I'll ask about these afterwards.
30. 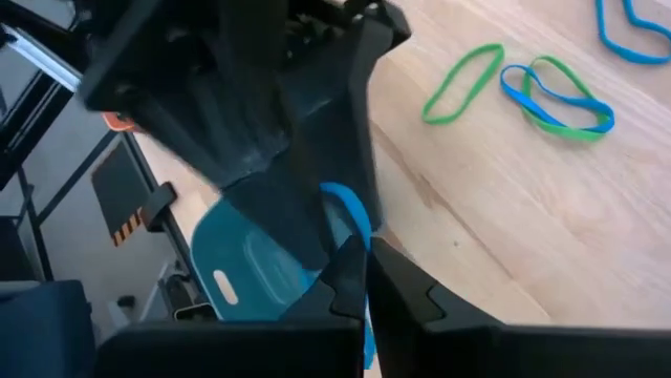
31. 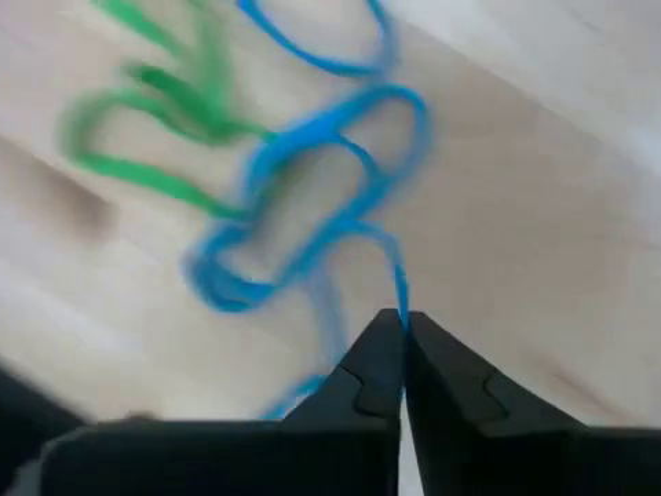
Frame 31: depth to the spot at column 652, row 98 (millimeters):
105
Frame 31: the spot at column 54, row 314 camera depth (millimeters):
177
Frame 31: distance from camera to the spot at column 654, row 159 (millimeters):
108
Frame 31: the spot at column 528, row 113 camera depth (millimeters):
114
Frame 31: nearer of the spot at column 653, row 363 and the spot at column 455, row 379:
spot at column 455, row 379
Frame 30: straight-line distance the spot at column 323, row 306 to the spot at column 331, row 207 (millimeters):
73
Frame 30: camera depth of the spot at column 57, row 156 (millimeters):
2045
